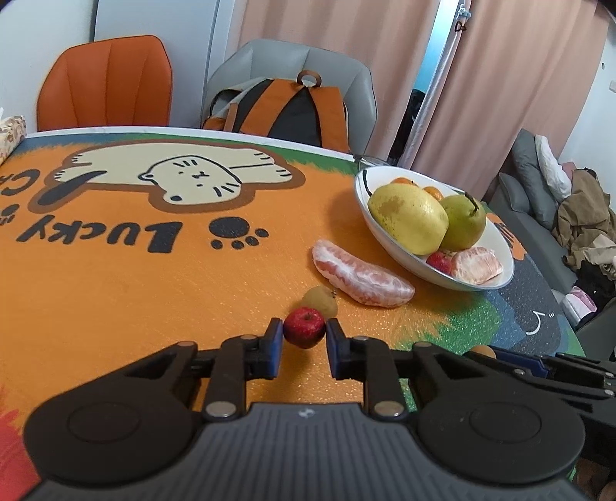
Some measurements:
(1) distance camera the spot at (386, 323)
Report lengths in mm.
Solution: about 214 millimetres
(2) Range to the spot at (511, 344) in mm?
Solution: about 225 millimetres
(3) How far does the spot at (298, 166) sit from the spot at (511, 344) in mm?
Solution: about 338 millimetres
(4) How far from the spot at (215, 169) is the spot at (386, 323) in mm?
Solution: about 257 millimetres
(5) The spot at (212, 167) — depth in mm?
Solution: about 324 millimetres
(6) Okay, the spot at (292, 104) versus the spot at (298, 166): which one's closer to the camera?
Solution: the spot at (298, 166)
